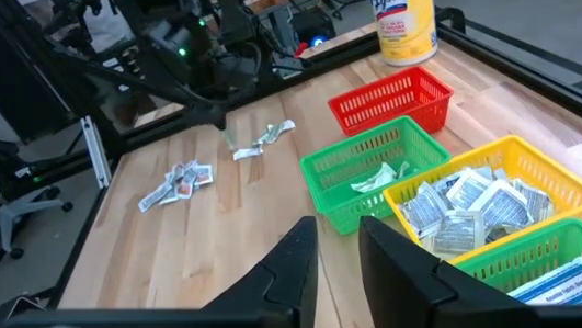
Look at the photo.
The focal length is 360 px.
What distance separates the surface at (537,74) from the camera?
I'd say 488 millimetres.

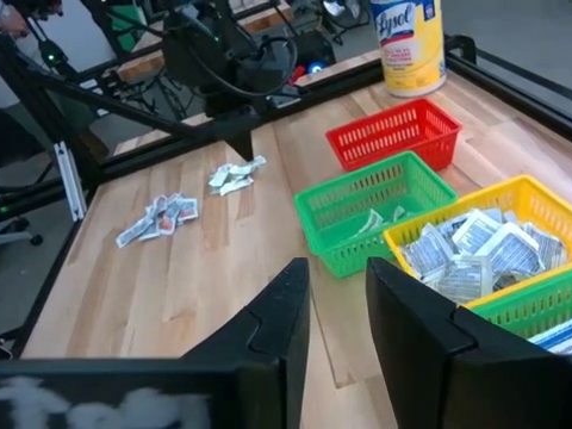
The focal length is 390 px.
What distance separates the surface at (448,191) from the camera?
I'd say 375 millimetres.

